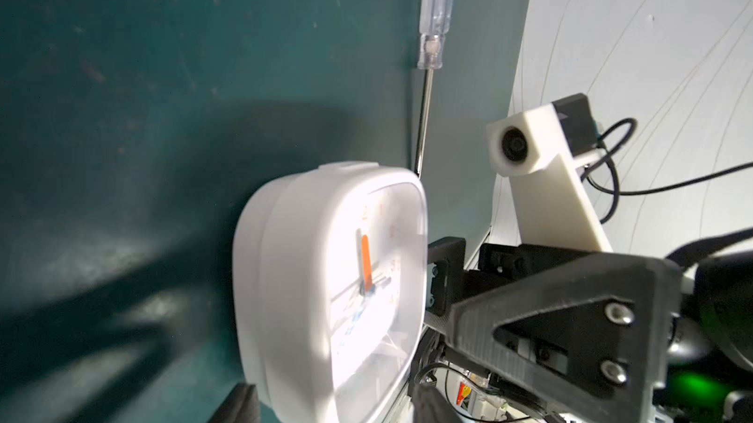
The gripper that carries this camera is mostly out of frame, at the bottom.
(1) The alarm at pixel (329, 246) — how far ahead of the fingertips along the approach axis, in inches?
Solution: 0.5 inches.
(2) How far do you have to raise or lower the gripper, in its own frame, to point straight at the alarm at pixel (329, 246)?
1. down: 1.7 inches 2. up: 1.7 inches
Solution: 2
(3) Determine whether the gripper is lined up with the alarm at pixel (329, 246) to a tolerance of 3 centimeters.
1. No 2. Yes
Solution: 1
